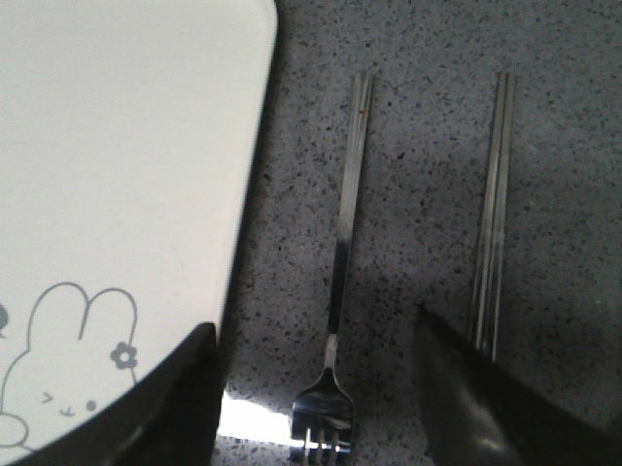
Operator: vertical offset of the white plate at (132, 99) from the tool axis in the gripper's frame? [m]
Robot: The gripper should go 0.045 metres up.
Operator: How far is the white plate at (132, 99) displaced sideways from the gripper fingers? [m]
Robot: 0.088 metres left.
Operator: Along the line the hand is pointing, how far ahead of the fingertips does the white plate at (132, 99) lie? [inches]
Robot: That'd be 5.4 inches.
